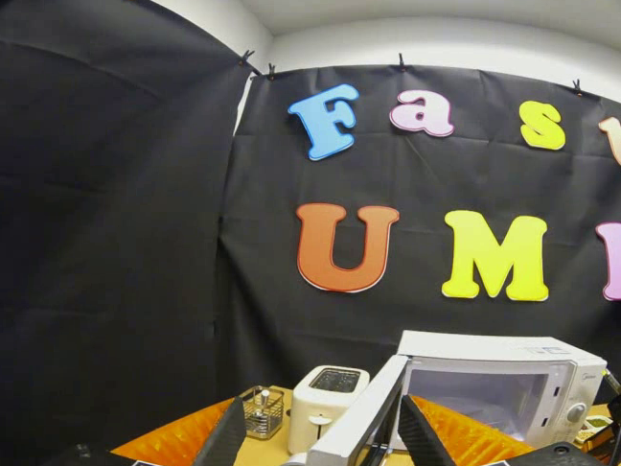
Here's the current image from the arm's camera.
**Which one is farther, camera-wise: the spot at (x=319, y=343) or the toaster seen at (x=326, y=405)?
a. the spot at (x=319, y=343)
b. the toaster seen at (x=326, y=405)**
a

**Which of the two, the spot at (x=514, y=78) or the spot at (x=550, y=395), is further from the camera?
a. the spot at (x=514, y=78)
b. the spot at (x=550, y=395)**
a

**does the spot at (x=275, y=74) sit further than 49 cm away from the lens
a. No
b. Yes**
b

**For this image, determine the depth of the spot at (x=259, y=91).
a. 237 cm
b. 476 cm
c. 118 cm
d. 58 cm**
c

**At what distance from the camera does the spot at (x=371, y=79) appear?
a. 106 cm
b. 632 cm
c. 349 cm
d. 192 cm**
a

**distance from the spot at (x=275, y=74) to the toaster seen at (x=326, y=405)?
a. 203 cm
b. 138 cm**
b

